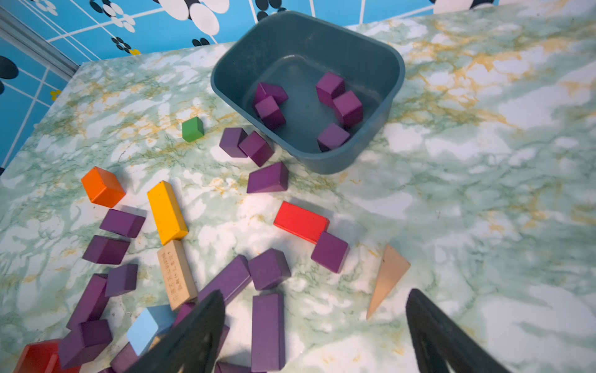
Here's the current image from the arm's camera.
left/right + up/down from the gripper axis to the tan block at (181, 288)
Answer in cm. 14.9 centimetres left / 12.0 centimetres down.
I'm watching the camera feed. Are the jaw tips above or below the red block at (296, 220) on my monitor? Below.
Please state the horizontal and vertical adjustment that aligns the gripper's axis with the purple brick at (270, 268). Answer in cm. 4.1 centimetres left / 7.9 centimetres down.
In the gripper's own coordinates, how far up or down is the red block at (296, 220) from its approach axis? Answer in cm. 5.5 centimetres down.
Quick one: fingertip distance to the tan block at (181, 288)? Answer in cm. 21.6 centimetres.
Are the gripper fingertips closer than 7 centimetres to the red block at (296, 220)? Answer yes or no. No.
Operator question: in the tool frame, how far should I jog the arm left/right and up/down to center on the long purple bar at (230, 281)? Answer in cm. 8.9 centimetres left / 10.6 centimetres down.
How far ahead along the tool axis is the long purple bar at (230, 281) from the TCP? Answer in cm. 9.7 centimetres.
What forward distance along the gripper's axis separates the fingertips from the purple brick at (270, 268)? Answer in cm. 8.9 centimetres.
